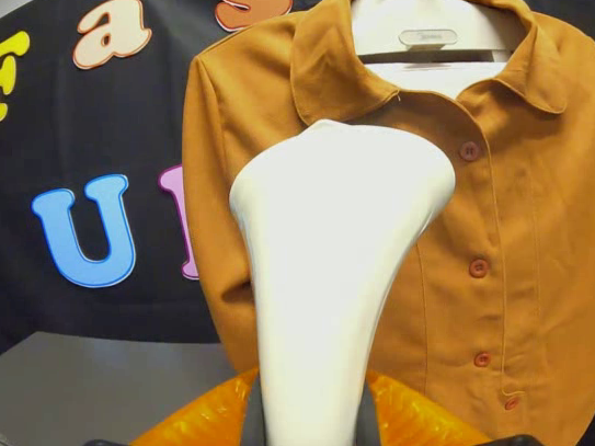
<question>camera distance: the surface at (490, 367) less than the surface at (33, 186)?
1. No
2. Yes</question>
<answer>2</answer>
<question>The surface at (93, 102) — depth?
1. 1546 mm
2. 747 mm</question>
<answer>2</answer>
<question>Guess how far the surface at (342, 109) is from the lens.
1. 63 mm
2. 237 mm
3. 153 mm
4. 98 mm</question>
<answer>2</answer>
